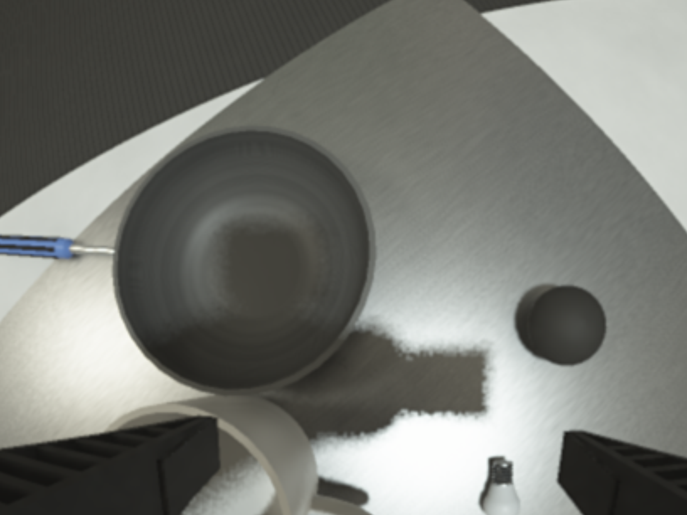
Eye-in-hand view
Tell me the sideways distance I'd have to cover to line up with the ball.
I'd say 3.3 inches to the right.

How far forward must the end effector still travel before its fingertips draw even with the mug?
Roughly 4.3 inches ahead of the tips.

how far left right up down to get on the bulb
The move is 2.3 inches to the right and 2.6 inches down.

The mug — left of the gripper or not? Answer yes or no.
yes

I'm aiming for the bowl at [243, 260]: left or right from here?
Should be left.

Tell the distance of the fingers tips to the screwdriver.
It's 10.2 inches.

